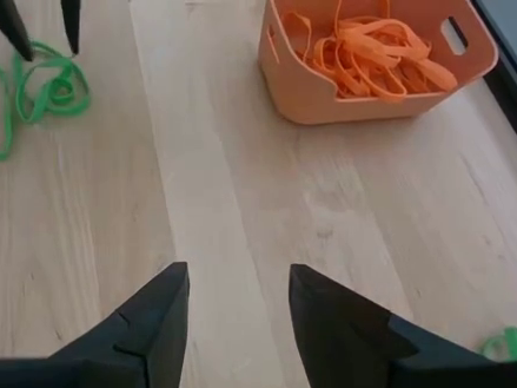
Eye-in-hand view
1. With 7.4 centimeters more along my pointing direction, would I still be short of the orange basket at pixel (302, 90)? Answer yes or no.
yes
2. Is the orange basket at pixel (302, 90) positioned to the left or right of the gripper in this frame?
Pretty sure it's right.
